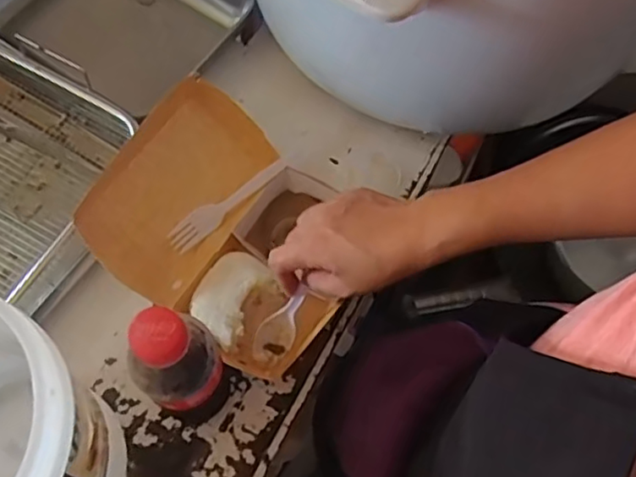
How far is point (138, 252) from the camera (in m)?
0.503
